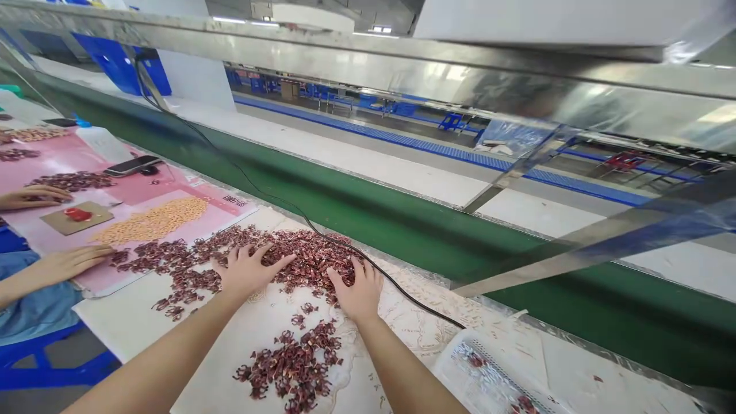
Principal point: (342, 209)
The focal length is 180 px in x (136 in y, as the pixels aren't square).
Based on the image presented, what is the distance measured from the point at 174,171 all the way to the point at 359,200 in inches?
28.99

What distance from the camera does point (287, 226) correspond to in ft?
1.809

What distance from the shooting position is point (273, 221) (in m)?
0.566

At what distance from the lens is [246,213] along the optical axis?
0.574m

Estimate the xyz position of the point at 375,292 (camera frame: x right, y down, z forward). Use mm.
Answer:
(69, 233, 386)

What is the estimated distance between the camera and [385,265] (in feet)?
1.593

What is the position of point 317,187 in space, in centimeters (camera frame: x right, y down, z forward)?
(-10.1, -12.2, 74.1)

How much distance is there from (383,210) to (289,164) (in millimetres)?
525

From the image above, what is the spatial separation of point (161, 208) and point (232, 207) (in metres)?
0.193

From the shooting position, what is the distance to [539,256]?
0.297 metres

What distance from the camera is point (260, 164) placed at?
815 millimetres

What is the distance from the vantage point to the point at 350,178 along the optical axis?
0.838 metres

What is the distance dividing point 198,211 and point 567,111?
103.4 cm

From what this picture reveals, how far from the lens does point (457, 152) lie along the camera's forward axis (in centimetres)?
377.8

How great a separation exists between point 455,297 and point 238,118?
1802mm

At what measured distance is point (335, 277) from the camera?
37.6cm

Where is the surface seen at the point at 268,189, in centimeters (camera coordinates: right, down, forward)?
(-27.8, -10.4, 68.8)

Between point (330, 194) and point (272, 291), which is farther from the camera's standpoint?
point (330, 194)

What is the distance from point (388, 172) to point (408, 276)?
2.248 ft
